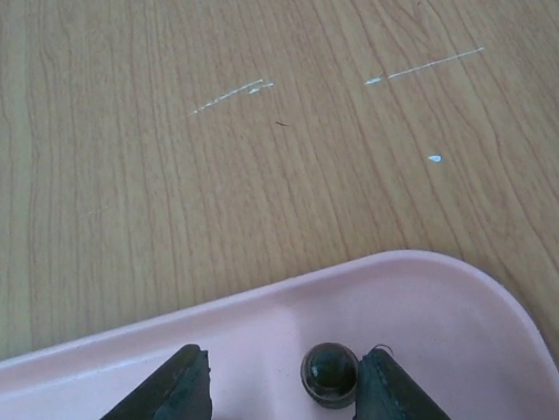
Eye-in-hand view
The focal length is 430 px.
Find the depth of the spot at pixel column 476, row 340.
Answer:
12.3 cm
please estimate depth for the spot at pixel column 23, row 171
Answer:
18.0 cm
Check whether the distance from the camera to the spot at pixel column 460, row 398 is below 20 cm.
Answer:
Yep
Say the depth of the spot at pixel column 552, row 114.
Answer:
14.9 cm
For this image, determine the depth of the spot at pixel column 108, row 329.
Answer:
14.7 cm
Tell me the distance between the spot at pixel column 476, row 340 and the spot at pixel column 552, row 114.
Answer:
8.5 cm
